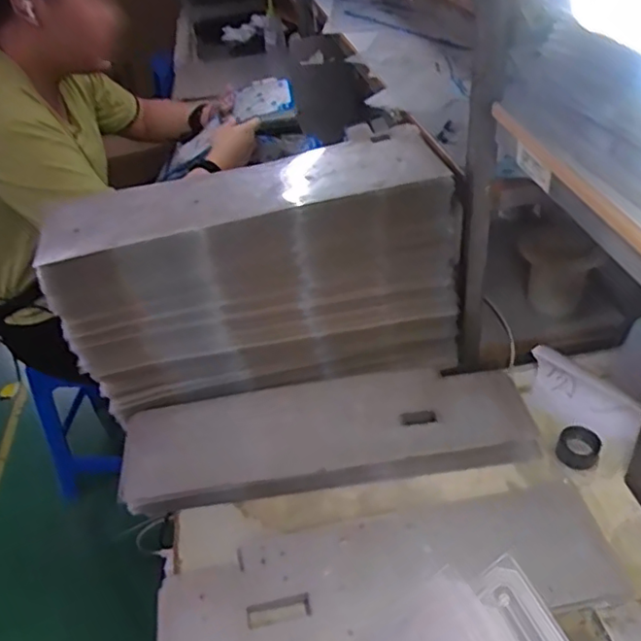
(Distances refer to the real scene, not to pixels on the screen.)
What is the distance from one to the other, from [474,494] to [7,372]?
0.999m

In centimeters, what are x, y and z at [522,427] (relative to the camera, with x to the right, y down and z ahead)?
(21.5, 11.4, 64.2)

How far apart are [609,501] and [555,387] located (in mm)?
144

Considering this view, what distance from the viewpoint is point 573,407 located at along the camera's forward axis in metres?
0.696

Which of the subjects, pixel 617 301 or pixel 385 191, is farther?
pixel 617 301

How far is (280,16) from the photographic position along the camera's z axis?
203.7 cm

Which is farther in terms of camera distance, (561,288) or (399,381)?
(561,288)

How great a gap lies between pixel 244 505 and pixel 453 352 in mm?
312

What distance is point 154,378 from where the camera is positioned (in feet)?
2.265

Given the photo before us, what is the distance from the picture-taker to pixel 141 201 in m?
0.628

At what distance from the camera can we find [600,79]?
424mm

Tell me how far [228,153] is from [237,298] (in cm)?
69.3

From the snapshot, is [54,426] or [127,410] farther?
[54,426]

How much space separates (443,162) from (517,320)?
0.876ft

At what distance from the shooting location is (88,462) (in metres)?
1.391

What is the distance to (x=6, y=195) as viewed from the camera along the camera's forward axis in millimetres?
818

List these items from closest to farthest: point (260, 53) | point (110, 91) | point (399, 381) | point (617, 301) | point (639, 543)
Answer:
point (639, 543)
point (399, 381)
point (617, 301)
point (110, 91)
point (260, 53)

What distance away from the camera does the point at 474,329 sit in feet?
2.404

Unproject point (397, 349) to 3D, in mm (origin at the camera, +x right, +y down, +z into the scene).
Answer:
(93, 35, 731)

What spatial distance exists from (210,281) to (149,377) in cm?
14.6

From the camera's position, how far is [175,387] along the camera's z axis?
0.707 meters

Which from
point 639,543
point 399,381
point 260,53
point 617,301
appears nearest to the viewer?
point 639,543

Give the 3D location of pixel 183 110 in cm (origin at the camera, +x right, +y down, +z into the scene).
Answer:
(-32.6, -49.9, 143.8)
